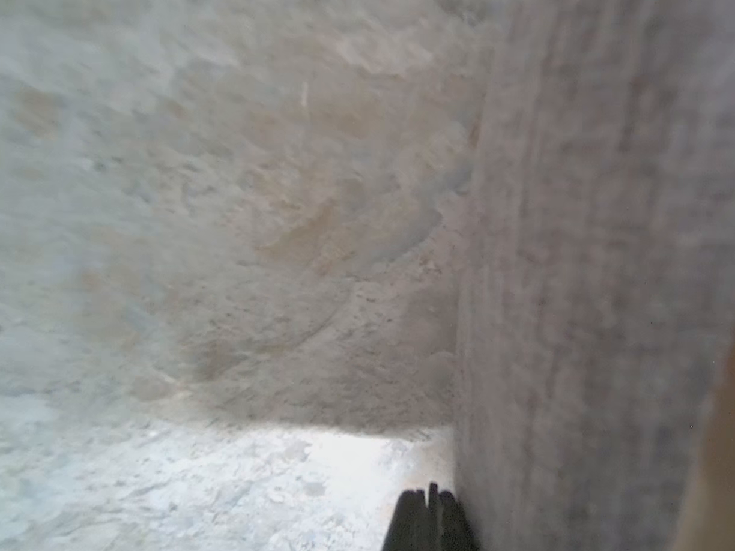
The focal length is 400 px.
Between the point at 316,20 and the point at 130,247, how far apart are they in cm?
5.0

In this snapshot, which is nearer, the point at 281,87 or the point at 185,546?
the point at 281,87

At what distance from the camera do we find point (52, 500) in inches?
3.78

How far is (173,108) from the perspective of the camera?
0.238ft

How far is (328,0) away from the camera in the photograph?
0.227ft

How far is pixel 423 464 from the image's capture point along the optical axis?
109mm

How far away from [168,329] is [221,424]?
0.078 feet

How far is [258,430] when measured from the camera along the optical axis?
0.097 meters

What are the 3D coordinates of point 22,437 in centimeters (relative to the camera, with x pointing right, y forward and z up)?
(-6.6, 9.0, -2.9)

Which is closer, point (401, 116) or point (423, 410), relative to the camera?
point (401, 116)

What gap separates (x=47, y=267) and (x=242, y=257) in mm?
31

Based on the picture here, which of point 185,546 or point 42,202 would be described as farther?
point 185,546

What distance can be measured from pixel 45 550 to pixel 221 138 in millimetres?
94

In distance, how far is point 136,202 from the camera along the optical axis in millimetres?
77

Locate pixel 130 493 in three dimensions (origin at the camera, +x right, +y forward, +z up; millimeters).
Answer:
(-51, 98, -45)

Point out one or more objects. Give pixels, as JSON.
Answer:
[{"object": "case", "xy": [588, 274]}]

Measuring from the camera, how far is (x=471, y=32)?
73 millimetres

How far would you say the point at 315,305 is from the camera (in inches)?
3.48
